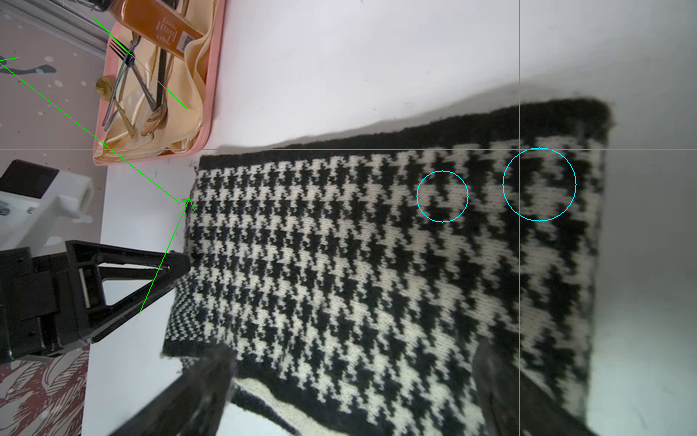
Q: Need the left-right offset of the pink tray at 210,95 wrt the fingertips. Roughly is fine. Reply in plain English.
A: Seen from the wrist camera, the pink tray at 210,95 is offset from the fingertips by 17 cm left.
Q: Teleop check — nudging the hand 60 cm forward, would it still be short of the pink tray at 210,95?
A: no
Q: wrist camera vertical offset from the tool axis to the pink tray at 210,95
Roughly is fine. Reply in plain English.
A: From the hand camera's perspective, the pink tray at 210,95 is offset from the gripper centerline by 8 cm up.
